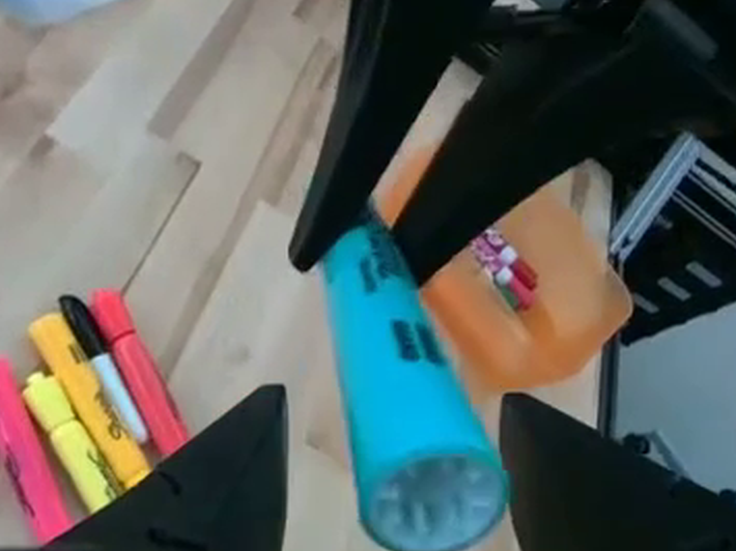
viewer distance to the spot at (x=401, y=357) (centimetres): 9.6
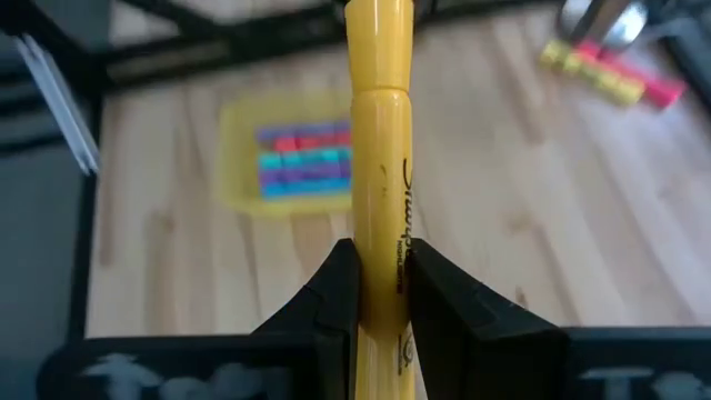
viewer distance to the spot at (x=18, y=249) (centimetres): 41.4
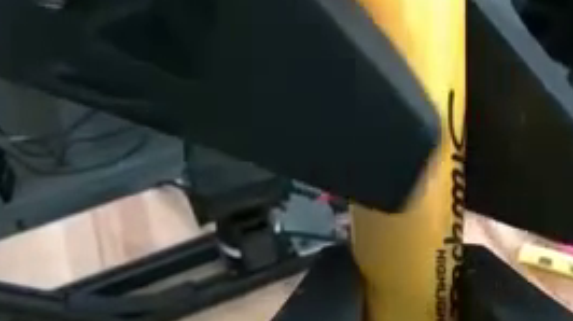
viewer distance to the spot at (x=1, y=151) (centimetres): 173.9
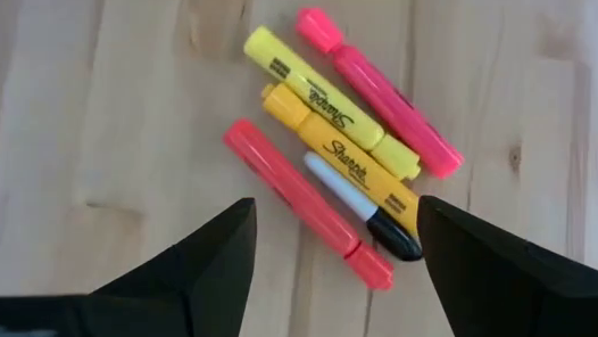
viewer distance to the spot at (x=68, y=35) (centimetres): 21.5
